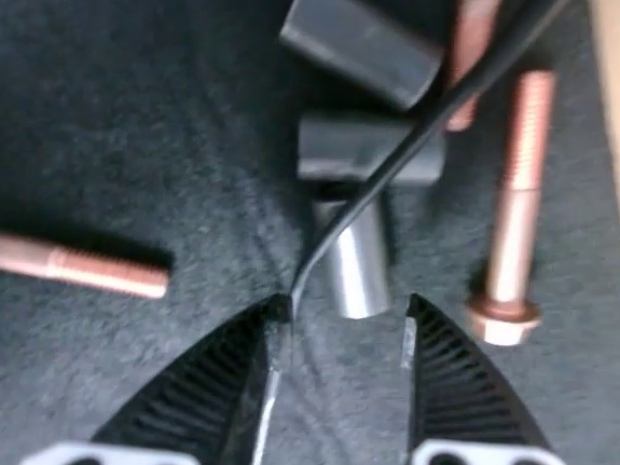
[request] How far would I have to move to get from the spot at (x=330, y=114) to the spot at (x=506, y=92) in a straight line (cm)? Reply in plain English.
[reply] ~5.9 cm
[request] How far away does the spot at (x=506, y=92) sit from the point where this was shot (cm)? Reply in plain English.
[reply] Estimated at 15.7 cm.
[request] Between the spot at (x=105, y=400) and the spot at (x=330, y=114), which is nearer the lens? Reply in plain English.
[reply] I'd say the spot at (x=330, y=114).
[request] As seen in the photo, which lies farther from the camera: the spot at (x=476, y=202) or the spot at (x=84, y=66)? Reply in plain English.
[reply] I think the spot at (x=476, y=202).
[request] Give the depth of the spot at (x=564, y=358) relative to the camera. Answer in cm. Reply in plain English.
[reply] Around 20.1 cm.
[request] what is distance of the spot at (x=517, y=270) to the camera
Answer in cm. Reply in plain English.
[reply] It's roughly 16.8 cm from the lens.
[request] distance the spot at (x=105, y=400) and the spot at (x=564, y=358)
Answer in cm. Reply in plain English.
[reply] Straight line: 17.9 cm.
